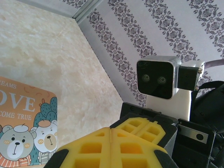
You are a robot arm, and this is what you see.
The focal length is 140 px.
Right now, the orange tin at [24, 122] is 177 mm from the gripper tips.
